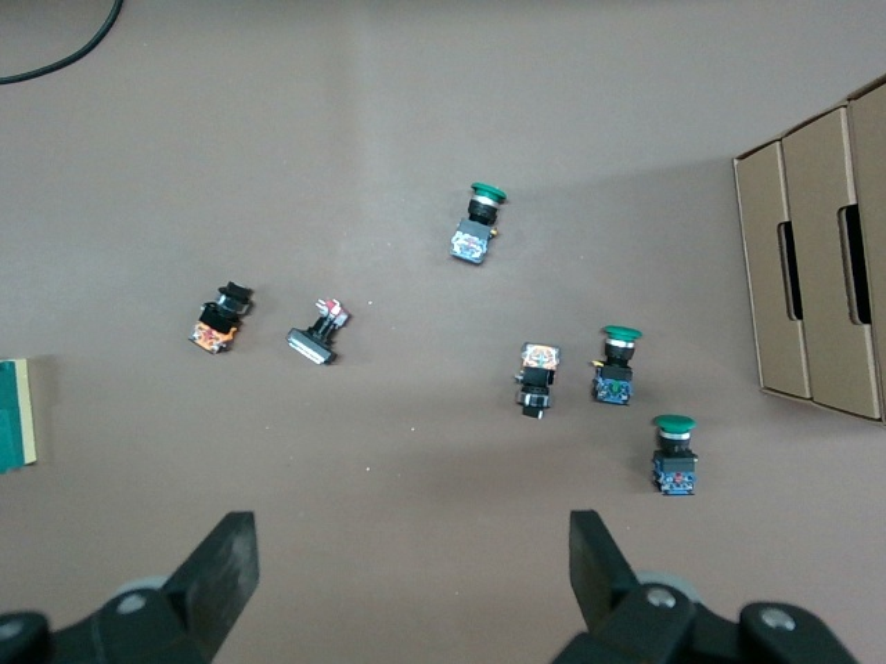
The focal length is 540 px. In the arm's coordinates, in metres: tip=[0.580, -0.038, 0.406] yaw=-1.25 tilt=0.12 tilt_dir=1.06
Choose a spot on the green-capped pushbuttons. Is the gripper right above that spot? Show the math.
Green-capped pushbuttons: at (612, 364)
Where the gripper would land: (464, 379)
Offset right in the image ≈ 0.153 m
Offset up in the image ≈ 0.017 m
Image right, in the arm's axes = (cos(yaw), sin(yaw)) = (cos(-1.25), sin(-1.25)) = (0.315, -0.949)
Image up, in the arm's axes = (-sin(yaw), cos(yaw)) = (0.949, 0.315)
Move = offset right × image right + offset up × image up = 0.153 × (0.315, -0.949) + 0.017 × (0.949, 0.315) = (0.064, -0.140) m
Target = tip + move = (0.580, -0.038) + (0.064, -0.140) = (0.644, -0.178) m
Length of the move = √(0.064² + (-0.140)²) = 0.154 m
Lined up (within 0.02 m)? 0.154 ≥ 0.02, so no
